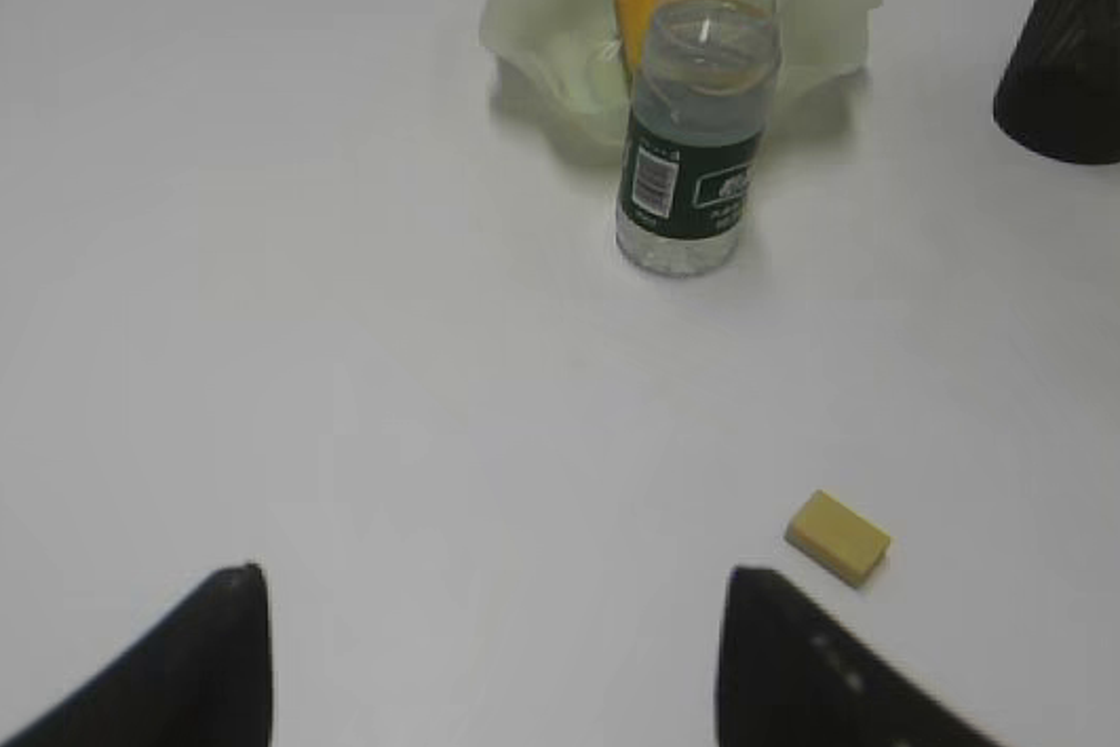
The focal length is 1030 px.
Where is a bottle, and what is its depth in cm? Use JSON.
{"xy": [705, 83], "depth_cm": 41.2}
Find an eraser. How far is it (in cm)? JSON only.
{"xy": [827, 528], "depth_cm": 38.1}
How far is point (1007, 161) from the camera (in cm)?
54.0
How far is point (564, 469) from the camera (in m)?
0.414
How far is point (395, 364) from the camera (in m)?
0.453
